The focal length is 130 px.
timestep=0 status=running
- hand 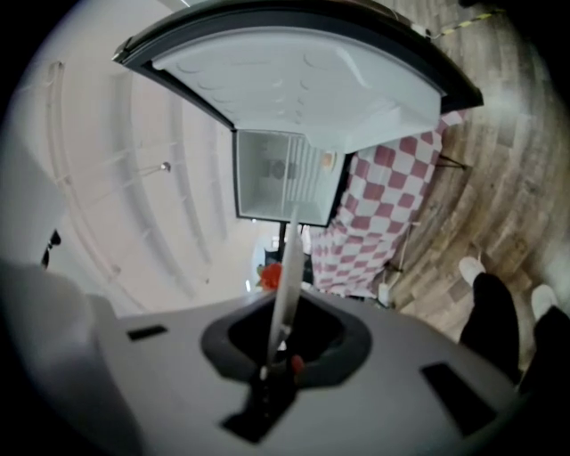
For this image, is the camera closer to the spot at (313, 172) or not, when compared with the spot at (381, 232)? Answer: Nope
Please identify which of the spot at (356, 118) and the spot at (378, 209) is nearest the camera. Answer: spot at (356, 118)
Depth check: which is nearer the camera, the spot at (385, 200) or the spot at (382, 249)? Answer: spot at (385, 200)
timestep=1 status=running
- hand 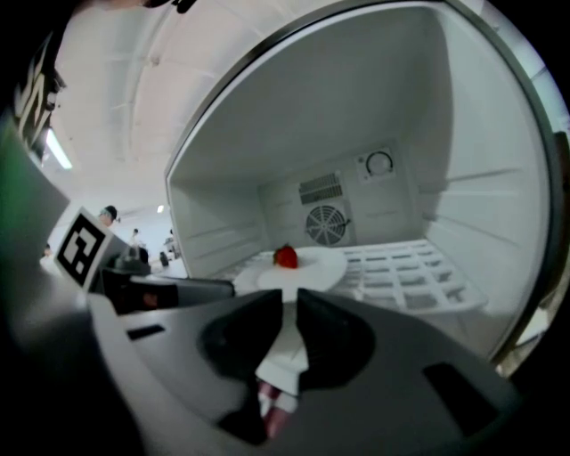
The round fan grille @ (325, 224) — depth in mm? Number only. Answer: 258
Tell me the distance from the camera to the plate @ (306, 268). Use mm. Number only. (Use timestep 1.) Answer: 181
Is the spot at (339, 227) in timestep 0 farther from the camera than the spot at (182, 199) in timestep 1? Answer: Yep
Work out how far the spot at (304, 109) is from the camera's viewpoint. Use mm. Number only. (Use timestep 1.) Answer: 107
